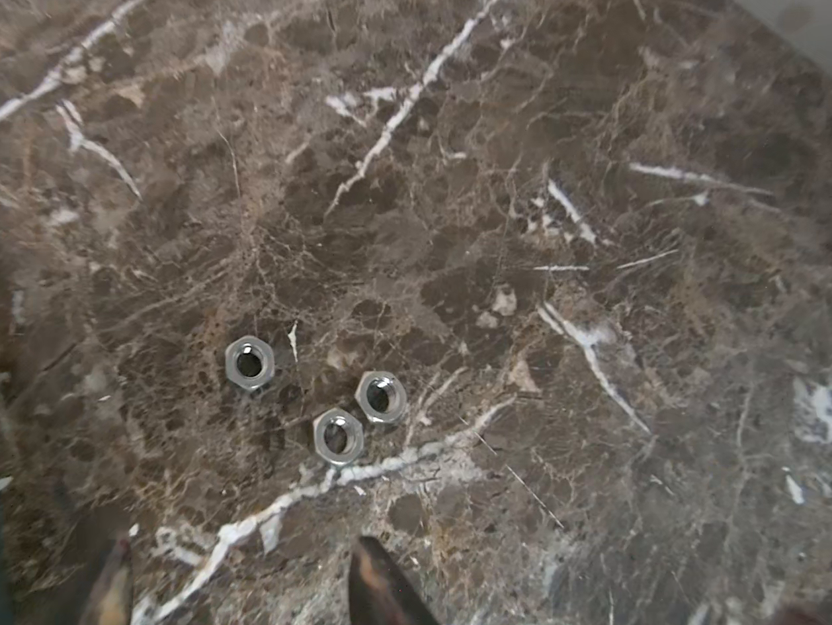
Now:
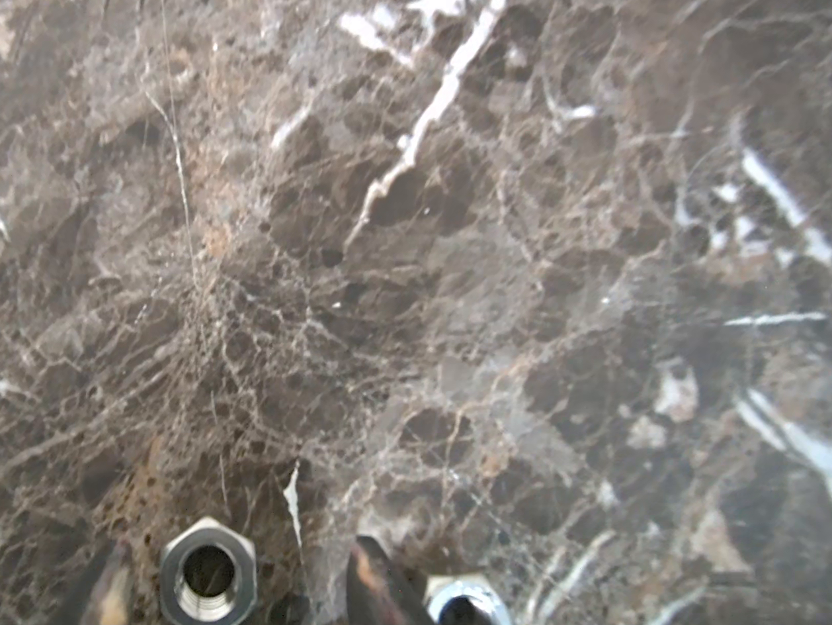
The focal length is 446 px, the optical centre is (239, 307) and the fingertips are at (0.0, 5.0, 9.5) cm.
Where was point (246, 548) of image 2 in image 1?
[269, 353]
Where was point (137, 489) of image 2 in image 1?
[209, 328]
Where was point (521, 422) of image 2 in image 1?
[418, 309]
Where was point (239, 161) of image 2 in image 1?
[267, 168]
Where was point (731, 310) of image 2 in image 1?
[537, 262]
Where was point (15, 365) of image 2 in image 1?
[144, 262]
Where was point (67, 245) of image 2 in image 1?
[173, 204]
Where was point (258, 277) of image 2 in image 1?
[277, 228]
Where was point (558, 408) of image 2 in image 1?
[439, 304]
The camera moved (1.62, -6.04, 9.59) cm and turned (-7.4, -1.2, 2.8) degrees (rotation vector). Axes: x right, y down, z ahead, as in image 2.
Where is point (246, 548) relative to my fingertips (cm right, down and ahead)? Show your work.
Same point in image 1: (269, 353)
Lens distortion: small
Corrected for the turn = (269, 353) rotated by (7.4, 1.2, -2.8) degrees = (279, 294)
Shift in y = 294 − 548 = -254 px
Pixels from centre = 294 − 307 = -13 px
Depth = (focal length × move down − pixels from centre × move ahead) / shift = (446 × (-6.04) − (-13) × 9.59) / (-254) = (-2693.84 − (-124.67)) / (-254) = -2569.17 / (-254) = 10.1 cm
Right of the camera ≈ 0.2 cm
Down from the camera ≈ 5.1 cm
From the fingertips = (right, down, depth) − fingertips = (0.2, 5.1, 10.1) − (0.0, 5.0, 9.5) = (0.2, 0.1, 0.6) cm
Between the fingers? yes
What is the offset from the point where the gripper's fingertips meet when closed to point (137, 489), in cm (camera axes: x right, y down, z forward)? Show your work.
Same point in image 1: (209, 328)
Lens distortion: small
Corrected for the turn = (209, 328) rotated by (7.4, 1.2, -2.8) degrees = (218, 272)
Shift in y = 272 − 489 = -217 px
Pixels from centre = 272 − 307 = -35 px
Depth = (focal length × move down − pixels from centre × move ahead) / shift = (446 × (-6.04) − (-35) × 9.59) / (-217) = (-2693.84 − (-335.65)) / (-217) = -2358.19 / (-217) = 10.9 cm
Right of the camera ≈ -2.5 cm
Down from the camera ≈ 4.1 cm
From the fingertips = (right, down, depth) − fingertips = (-2.5, 4.1, 10.9) − (0.0, 5.0, 9.5) = (-2.5, -0.9, 1.4) cm
Between the fingers? no
